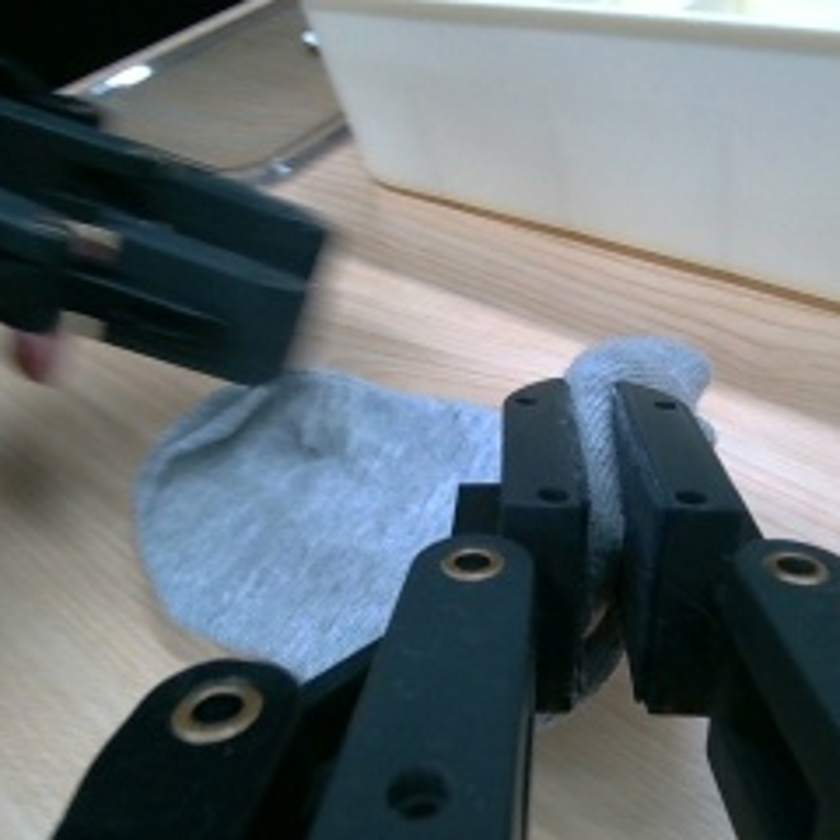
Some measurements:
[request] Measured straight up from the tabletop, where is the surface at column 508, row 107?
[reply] 1.8 inches
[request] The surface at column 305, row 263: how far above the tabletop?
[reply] 1.9 inches
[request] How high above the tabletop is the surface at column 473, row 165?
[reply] 0.8 inches
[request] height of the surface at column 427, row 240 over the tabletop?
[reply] 0.0 inches
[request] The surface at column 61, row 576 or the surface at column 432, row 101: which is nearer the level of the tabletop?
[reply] the surface at column 61, row 576
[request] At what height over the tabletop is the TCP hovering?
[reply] 2.3 inches
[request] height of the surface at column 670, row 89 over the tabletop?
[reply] 2.3 inches
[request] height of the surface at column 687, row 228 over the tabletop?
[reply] 0.7 inches
